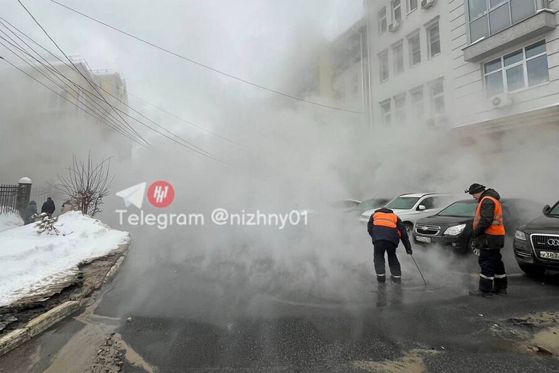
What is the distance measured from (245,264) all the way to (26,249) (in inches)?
119

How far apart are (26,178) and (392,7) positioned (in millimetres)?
12673

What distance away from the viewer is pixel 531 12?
752 centimetres

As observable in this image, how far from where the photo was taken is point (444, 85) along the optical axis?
9102mm

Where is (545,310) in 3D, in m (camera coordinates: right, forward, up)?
(2.56, 3.02, -1.19)

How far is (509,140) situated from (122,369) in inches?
335

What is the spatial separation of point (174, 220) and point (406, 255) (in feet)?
23.4

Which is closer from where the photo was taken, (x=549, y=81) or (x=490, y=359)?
(x=490, y=359)

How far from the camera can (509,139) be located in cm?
727

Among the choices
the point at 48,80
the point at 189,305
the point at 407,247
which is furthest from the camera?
the point at 48,80

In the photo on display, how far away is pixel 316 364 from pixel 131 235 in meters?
7.06

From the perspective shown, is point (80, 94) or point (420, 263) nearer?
point (420, 263)

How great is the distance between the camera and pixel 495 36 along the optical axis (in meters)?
8.20

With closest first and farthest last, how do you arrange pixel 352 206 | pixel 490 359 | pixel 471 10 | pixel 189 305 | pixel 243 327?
1. pixel 490 359
2. pixel 243 327
3. pixel 189 305
4. pixel 352 206
5. pixel 471 10

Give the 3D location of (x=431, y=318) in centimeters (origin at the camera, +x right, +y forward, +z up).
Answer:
(137, 284, -119)

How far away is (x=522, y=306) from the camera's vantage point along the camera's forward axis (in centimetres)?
315

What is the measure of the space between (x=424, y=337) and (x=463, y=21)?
9.64 metres

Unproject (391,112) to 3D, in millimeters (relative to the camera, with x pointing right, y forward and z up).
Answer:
(3583, 10070, 2372)

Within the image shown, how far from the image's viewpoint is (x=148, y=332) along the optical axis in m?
2.62

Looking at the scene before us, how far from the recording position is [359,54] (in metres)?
9.41

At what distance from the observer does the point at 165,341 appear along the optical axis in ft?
8.08

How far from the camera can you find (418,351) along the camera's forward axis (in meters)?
2.26

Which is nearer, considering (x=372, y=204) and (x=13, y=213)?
(x=372, y=204)
